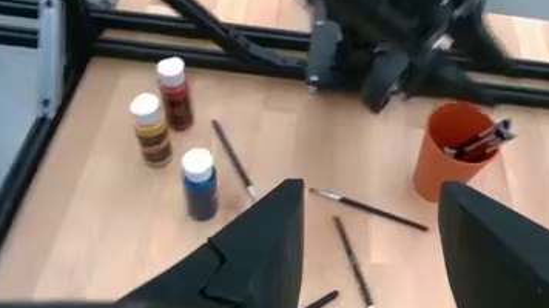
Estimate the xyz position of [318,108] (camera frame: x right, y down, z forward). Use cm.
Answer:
(5.9, -6.1, 65.4)

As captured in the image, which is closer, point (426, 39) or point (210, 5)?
point (426, 39)

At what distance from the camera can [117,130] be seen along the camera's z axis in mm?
628

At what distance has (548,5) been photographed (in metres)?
2.08

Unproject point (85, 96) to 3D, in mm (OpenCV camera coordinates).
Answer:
(-234, -74, 654)

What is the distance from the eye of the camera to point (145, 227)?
1.837ft

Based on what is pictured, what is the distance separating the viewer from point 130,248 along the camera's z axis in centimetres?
54.7

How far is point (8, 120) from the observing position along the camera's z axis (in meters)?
1.64

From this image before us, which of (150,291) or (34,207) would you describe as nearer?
(150,291)

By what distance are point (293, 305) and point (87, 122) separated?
587 mm

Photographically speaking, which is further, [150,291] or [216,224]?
[216,224]

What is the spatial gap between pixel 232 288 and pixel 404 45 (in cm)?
39.8

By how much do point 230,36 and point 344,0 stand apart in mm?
225

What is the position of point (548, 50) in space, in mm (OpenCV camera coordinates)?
(424, -161, 722)

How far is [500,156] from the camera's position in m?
0.62

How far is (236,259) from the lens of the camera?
2.80 inches

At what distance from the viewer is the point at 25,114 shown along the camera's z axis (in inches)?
64.96

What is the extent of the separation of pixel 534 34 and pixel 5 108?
1554 millimetres

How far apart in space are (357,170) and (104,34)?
39.2cm

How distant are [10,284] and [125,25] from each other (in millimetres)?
356

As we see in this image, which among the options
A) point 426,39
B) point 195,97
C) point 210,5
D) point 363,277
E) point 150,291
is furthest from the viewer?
point 210,5

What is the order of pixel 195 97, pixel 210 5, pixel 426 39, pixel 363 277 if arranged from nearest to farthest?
1. pixel 426 39
2. pixel 363 277
3. pixel 195 97
4. pixel 210 5

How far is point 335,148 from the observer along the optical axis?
24.46 inches
